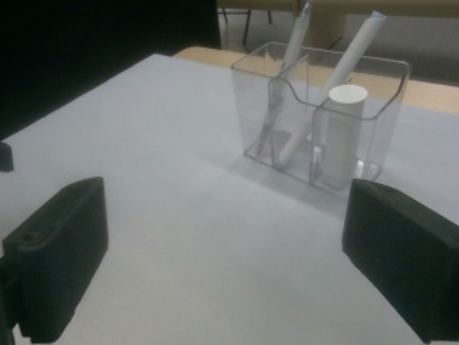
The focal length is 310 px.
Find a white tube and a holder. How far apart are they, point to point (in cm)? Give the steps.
White tube: at (347, 95), depth ≈ 22.9 cm
Holder: at (277, 89), depth ≈ 25.2 cm
Offset in the image plane ≈ 4.7 cm
Depth offset = 25.2 − 22.9 = 2.3 cm
Distance = √(offset in the image plane² + depth offset²) = √(4.7² + 2.3²) = 5.2 cm
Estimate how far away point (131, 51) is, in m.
1.352
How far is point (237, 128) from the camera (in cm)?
38.4
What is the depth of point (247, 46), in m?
2.173
